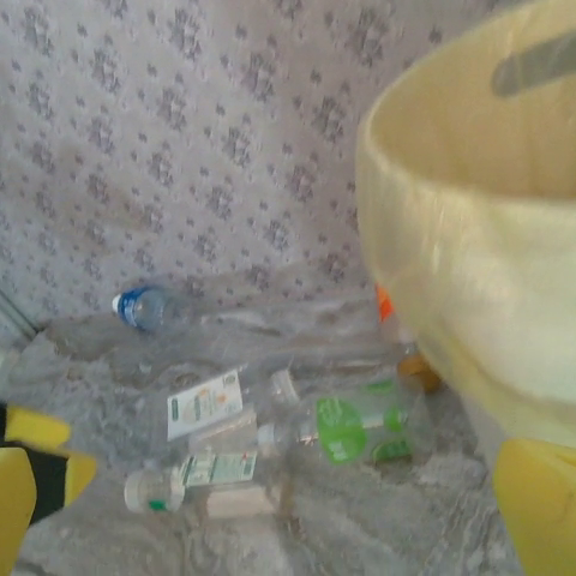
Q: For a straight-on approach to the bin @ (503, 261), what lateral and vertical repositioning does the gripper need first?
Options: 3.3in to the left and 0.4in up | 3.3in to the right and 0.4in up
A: 3.3in to the right and 0.4in up
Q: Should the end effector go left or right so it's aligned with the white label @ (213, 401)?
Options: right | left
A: left
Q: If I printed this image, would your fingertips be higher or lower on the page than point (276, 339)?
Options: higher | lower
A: lower
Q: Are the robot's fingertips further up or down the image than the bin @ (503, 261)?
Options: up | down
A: down
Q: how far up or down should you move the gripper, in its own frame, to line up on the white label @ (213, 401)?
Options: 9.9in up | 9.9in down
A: 9.9in down
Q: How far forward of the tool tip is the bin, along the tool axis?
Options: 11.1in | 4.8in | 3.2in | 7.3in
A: 3.2in
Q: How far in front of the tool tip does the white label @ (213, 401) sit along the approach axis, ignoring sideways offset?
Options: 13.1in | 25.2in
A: 13.1in
